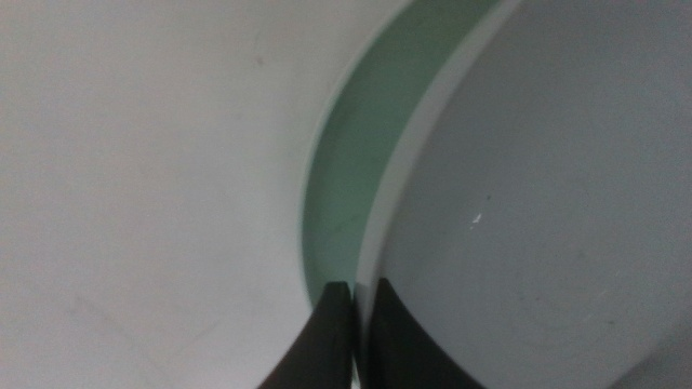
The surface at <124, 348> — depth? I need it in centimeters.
17.0 centimeters.
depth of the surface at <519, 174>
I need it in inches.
5.0 inches.
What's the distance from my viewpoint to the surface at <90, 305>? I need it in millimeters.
164 millimeters.
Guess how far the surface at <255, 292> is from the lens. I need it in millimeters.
181 millimeters.
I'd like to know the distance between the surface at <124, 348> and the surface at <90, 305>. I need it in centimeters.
2.0 centimeters.
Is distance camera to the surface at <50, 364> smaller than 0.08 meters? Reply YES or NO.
NO.
